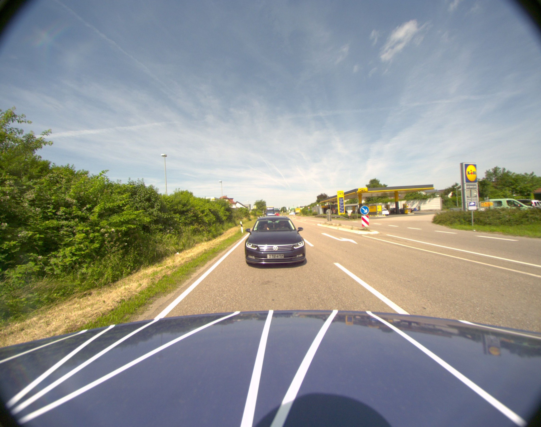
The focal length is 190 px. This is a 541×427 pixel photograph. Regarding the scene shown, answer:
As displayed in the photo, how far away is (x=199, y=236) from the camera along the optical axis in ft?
48.4

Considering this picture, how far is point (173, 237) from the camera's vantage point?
35.8ft

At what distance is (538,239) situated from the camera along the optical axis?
29.7ft

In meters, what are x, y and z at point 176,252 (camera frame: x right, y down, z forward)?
(-5.00, 1.93, 10.04)

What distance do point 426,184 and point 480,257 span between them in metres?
42.5

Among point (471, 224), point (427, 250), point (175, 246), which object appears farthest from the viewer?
point (471, 224)

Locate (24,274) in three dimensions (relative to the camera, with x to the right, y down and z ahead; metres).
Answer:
(-5.82, 1.39, 4.46)

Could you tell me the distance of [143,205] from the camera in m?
10.1

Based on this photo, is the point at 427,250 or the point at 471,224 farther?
the point at 471,224

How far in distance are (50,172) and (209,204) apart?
12.6 metres

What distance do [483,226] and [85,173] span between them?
2458cm

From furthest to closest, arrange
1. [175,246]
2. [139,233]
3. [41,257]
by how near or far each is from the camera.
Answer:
[175,246]
[139,233]
[41,257]

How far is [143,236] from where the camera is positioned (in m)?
8.76

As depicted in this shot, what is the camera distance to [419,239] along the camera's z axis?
10.2m

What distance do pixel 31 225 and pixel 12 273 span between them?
55.2 inches

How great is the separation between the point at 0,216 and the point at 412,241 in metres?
15.2

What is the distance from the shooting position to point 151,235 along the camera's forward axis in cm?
1006

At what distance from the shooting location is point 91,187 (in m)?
7.72

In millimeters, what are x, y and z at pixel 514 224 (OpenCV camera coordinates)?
(16087, 561, 12562)

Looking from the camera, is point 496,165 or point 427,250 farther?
point 496,165

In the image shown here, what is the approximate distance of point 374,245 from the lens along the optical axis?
8.79 meters

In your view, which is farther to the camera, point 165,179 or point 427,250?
point 165,179

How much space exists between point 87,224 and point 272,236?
6.27m
